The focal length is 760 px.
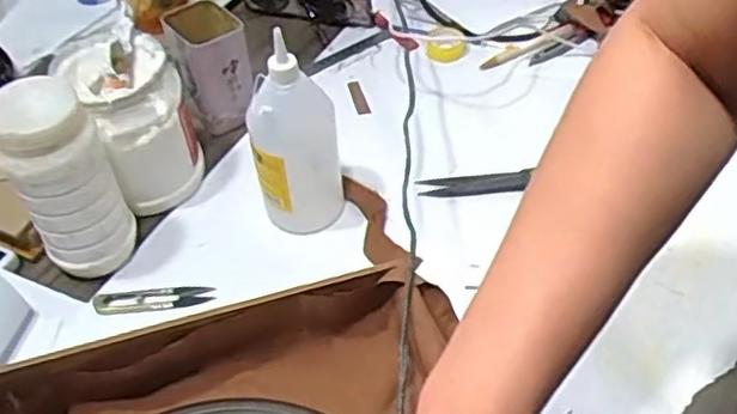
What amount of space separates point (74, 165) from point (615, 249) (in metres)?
0.466

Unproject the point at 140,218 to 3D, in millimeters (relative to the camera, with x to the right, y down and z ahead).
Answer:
(-235, 12, 782)

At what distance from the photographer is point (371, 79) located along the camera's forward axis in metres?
0.983

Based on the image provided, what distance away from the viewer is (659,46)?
1.152ft

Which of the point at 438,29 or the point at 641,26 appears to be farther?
the point at 438,29

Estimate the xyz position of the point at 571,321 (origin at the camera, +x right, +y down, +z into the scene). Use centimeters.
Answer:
(9.0, 5.1, 33.5)

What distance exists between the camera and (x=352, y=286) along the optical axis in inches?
20.46

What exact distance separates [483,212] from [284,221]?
0.199 metres

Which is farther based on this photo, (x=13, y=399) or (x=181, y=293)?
(x=181, y=293)

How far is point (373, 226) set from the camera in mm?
728

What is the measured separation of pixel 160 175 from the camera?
77.5 centimetres

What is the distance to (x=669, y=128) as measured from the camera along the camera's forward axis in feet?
1.127

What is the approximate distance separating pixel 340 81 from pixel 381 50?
8.7cm

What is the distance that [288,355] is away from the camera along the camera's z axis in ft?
1.788

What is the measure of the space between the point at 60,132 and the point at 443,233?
0.358 metres

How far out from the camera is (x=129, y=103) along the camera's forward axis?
0.700 m

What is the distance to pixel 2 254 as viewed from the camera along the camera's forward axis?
0.741 m

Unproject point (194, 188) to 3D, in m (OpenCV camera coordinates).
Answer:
(-0.188, -0.020, 0.819)

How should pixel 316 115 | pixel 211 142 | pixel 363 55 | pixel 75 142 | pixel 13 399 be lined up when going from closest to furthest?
pixel 13 399 < pixel 75 142 < pixel 316 115 < pixel 211 142 < pixel 363 55

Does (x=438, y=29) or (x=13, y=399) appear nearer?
(x=13, y=399)

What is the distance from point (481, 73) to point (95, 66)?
46.0cm

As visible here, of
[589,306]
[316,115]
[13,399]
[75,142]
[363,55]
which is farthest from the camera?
[363,55]

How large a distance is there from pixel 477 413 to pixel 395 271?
0.211 metres
